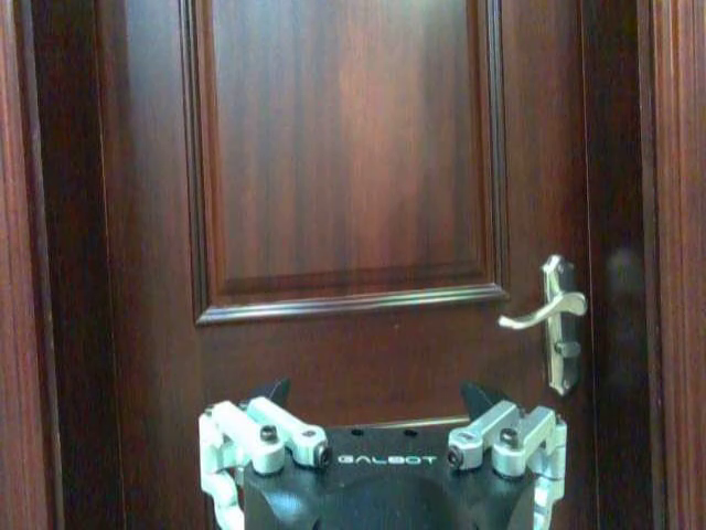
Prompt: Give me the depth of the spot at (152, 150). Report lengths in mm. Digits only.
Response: 536

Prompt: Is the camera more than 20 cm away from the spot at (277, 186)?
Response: yes

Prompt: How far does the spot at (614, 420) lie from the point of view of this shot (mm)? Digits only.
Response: 496

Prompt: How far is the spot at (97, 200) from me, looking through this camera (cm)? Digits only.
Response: 51.7

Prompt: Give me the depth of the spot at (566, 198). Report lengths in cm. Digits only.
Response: 53.4

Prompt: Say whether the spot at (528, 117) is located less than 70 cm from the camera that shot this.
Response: yes

